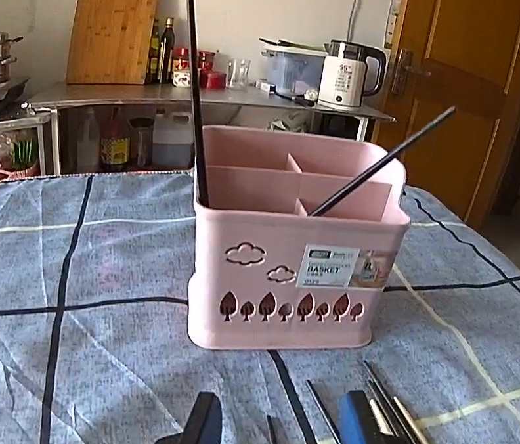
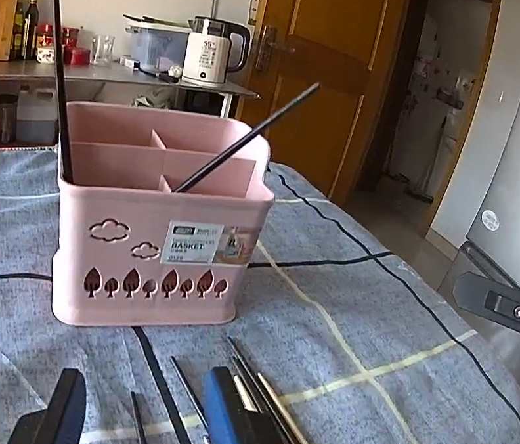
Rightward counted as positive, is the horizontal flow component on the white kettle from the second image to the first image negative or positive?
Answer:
positive
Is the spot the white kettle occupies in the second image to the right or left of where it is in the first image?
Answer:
left
